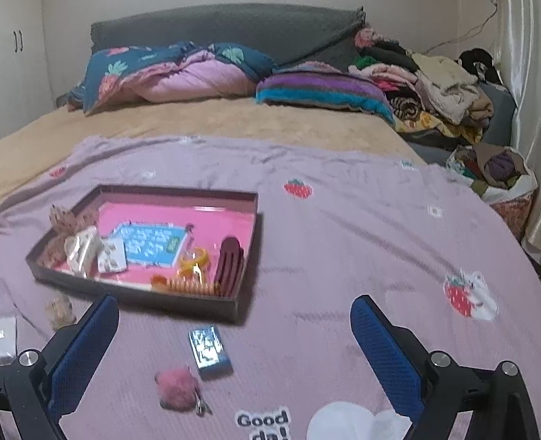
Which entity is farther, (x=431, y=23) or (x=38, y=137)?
(x=431, y=23)

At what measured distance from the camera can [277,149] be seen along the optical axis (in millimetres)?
719

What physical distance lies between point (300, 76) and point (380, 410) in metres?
1.27

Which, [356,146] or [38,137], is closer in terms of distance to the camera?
[356,146]

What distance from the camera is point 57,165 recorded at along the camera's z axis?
649 millimetres

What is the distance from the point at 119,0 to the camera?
1.69 metres

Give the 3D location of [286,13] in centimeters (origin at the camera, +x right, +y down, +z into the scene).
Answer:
(17.1, -151.4, 173.1)

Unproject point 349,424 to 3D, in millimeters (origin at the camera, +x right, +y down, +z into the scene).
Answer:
(77, 180, 203)

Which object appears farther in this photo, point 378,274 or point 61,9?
point 61,9

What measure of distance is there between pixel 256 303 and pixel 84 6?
2.94m

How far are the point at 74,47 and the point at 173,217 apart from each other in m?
2.72

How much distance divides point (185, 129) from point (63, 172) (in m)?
0.44

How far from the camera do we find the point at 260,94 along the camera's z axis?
120.8 cm

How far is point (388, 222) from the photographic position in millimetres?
460

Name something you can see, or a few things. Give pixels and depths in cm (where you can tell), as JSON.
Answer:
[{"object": "clear packet", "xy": [3, 334]}, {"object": "blue packet", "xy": [210, 345], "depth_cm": 24.9}, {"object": "pink pompom", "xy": [174, 389], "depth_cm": 20.6}, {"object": "lilac blanket", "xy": [331, 238], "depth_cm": 42.5}, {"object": "shallow dark tray", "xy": [141, 295], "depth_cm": 28.5}, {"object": "maroon clip", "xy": [229, 261], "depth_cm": 35.4}]

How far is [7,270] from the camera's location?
303 mm

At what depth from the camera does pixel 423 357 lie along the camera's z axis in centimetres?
7.1

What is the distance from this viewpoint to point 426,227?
0.45 meters
